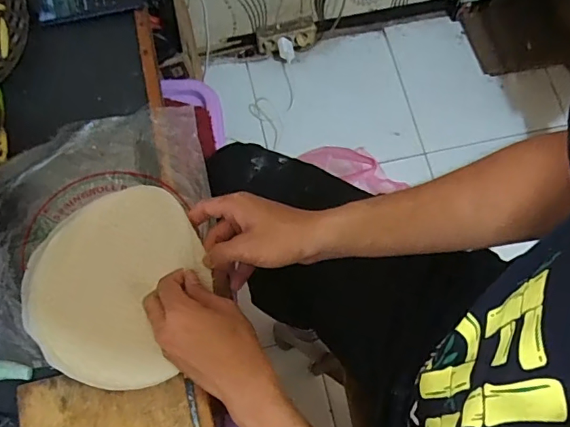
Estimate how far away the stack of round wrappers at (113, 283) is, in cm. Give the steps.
Edges: (124, 188), (124, 391)
Actual span ≈ 20.7 cm
Apparent span = 391 − 188 = 203 px
Focal length ≈ 470 px
Distance = focal length × actual span / apparent span = 470 × 20.7 / 203 = 47.9 cm
